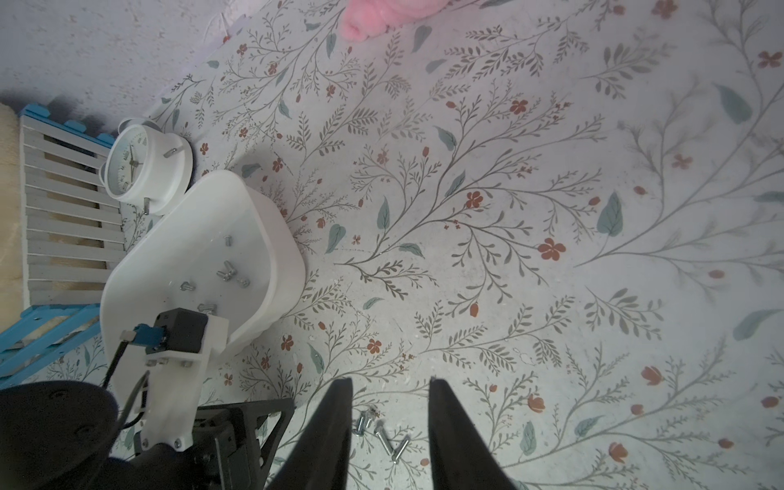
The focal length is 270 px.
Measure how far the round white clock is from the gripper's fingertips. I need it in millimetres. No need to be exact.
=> 423
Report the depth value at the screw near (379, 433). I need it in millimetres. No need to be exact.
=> 254
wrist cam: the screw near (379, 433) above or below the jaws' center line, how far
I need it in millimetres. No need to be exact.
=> down: 175
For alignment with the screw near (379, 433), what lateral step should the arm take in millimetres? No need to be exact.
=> left: 9
